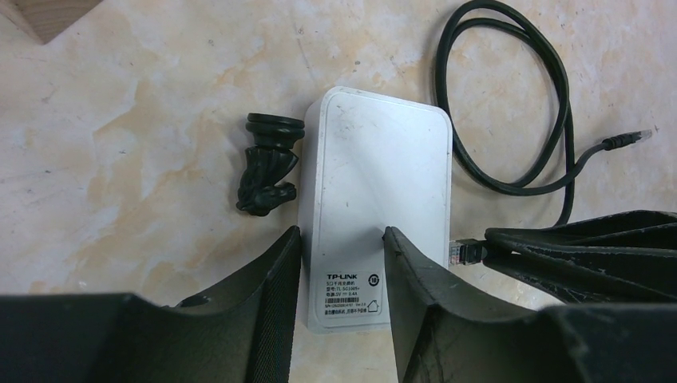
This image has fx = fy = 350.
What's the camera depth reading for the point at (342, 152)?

14.4 cm

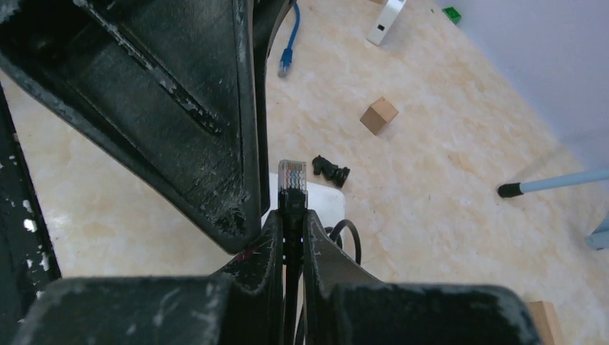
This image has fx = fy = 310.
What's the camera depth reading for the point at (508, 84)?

57.1 cm

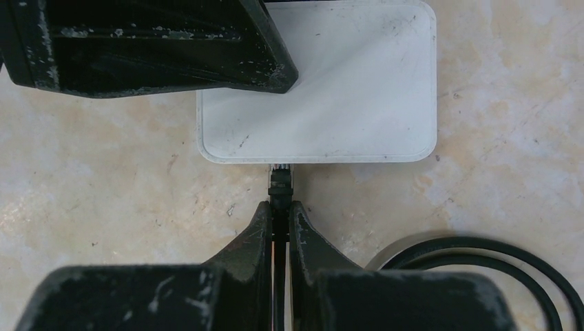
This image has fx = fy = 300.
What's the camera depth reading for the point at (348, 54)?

12.5 cm

